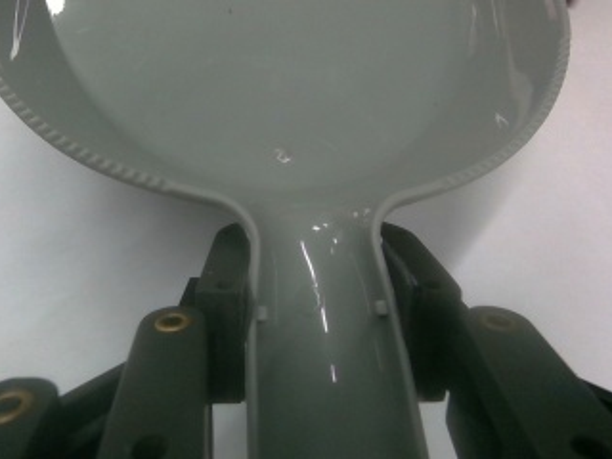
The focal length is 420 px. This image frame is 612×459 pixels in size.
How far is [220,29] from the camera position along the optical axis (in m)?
0.152

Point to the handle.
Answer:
[326, 345]

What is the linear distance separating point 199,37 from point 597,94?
0.213 meters

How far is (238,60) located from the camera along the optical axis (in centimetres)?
15.3

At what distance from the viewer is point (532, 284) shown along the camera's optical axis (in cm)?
18.5

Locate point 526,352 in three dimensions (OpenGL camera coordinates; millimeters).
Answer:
(33, -18, -64)

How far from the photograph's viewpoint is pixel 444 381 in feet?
0.242

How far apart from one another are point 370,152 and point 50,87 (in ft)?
0.324

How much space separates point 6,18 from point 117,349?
4.40 inches

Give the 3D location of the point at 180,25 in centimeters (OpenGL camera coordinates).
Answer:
(-4.6, 7.4, -14.7)

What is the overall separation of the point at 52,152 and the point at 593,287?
9.41 inches

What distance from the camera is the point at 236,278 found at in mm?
77

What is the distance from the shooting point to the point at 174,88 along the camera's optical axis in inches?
5.52

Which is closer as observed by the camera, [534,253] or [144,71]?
[144,71]

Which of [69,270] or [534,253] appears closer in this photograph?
[69,270]

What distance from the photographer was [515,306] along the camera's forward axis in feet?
0.590

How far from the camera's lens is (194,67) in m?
0.146

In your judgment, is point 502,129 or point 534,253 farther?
point 534,253
